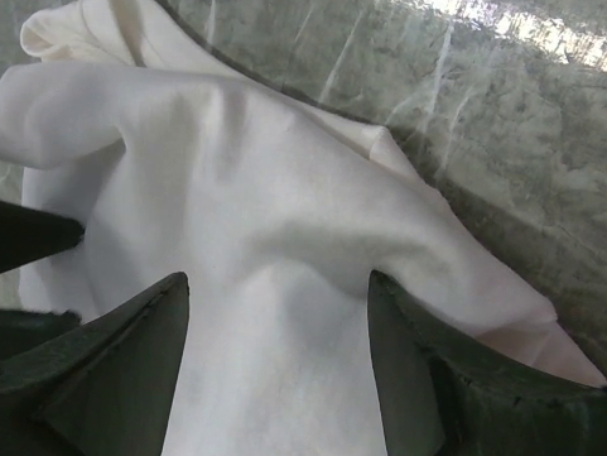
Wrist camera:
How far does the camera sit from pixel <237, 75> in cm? 18.3 cm.
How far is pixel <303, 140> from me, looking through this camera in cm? 14.5 cm.
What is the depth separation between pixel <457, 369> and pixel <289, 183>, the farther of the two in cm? 6.8 cm.
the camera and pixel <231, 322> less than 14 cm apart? No.
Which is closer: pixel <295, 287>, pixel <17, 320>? Pixel <295, 287>.
